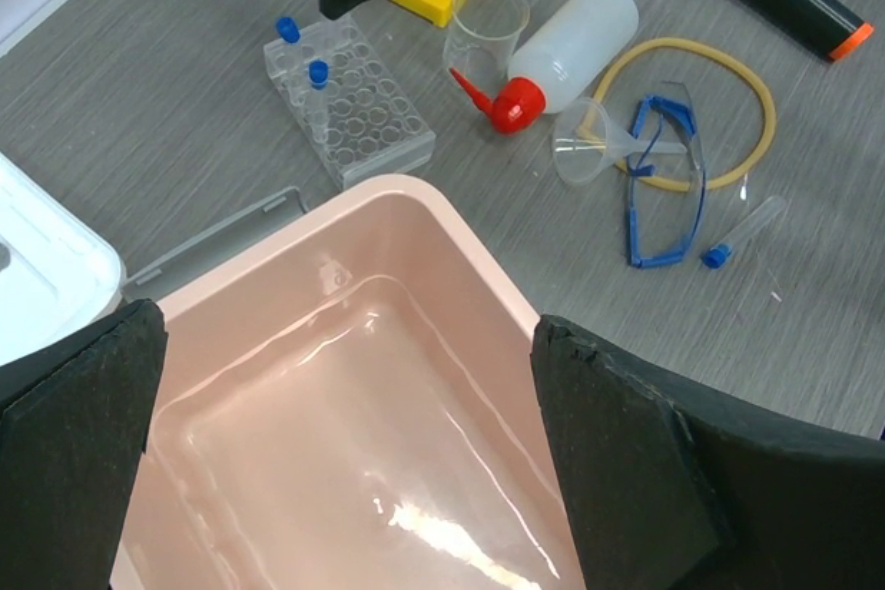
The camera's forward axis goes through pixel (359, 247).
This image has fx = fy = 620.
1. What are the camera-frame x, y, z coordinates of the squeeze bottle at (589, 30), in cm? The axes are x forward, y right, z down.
(46.8, 17.5, -16.5)
